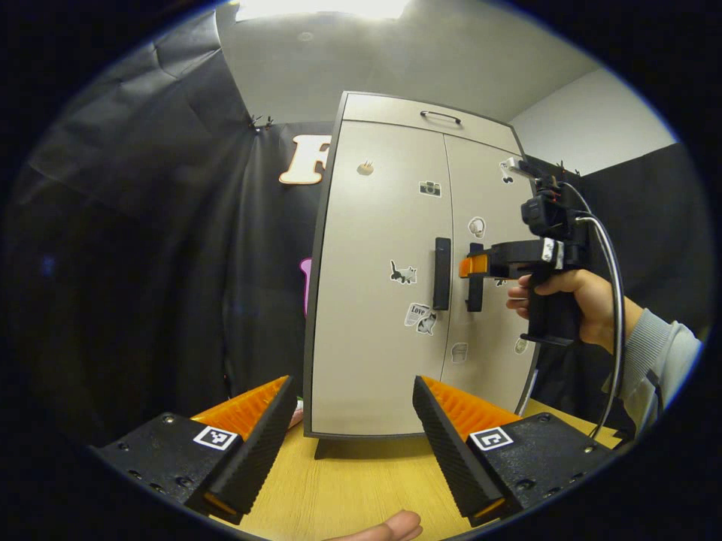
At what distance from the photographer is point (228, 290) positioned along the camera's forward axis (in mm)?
812

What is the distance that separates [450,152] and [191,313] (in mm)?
885

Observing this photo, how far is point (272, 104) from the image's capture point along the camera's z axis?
4.055ft

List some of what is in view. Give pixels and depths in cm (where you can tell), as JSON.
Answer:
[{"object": "wooden worktop", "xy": [356, 488]}, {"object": "shoe cabinet", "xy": [371, 300], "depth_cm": 41.8}]

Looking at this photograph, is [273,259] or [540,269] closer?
[540,269]

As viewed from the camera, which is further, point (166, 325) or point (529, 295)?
point (166, 325)

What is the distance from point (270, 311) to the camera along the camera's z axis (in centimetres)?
82.4

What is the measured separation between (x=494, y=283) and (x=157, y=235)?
30.94 inches

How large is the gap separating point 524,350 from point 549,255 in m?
0.377

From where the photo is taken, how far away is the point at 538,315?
0.244 metres

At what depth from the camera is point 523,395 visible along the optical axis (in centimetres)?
41.6

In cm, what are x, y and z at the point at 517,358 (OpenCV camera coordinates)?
(35.7, 22.5, 42.7)

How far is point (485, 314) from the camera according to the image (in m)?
0.429

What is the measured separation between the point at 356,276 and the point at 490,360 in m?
0.346

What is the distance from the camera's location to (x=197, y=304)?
63.6 centimetres

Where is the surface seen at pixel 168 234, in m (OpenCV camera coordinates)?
(-0.505, -0.110, 0.477)

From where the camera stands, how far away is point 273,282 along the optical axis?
83.6 cm

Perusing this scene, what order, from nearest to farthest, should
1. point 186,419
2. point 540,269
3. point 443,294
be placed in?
point 186,419
point 540,269
point 443,294
